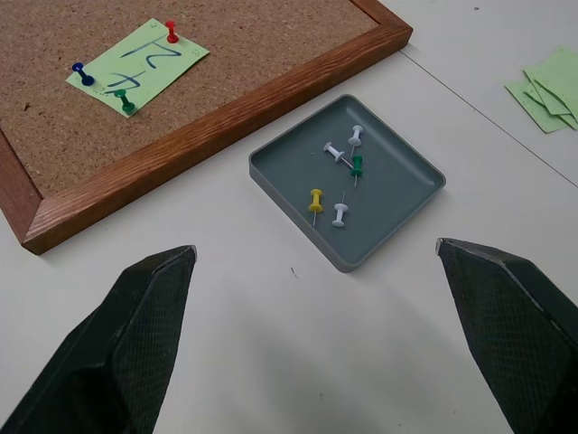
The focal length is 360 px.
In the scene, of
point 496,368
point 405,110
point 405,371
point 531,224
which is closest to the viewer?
point 496,368

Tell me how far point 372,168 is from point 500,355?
0.537 feet

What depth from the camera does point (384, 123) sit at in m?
0.235

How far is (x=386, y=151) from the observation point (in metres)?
0.233

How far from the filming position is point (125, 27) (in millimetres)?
245

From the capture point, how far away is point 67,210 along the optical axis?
18.1 cm

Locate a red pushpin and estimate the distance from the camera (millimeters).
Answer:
[172, 32], 236 millimeters

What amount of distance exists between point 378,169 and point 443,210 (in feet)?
0.159

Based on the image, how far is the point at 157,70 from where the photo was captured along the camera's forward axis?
0.230m

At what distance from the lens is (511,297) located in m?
0.070

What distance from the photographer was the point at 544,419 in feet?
0.205

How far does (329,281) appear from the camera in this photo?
0.645ft

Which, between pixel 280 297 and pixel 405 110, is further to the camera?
pixel 405 110

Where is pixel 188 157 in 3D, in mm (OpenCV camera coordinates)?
(-56, -35, 207)

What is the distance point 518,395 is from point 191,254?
0.082m

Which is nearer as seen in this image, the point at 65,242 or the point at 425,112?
the point at 65,242

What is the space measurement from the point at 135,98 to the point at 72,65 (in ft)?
0.164

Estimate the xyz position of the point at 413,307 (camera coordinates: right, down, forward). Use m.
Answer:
(0.070, 0.050, 0.194)
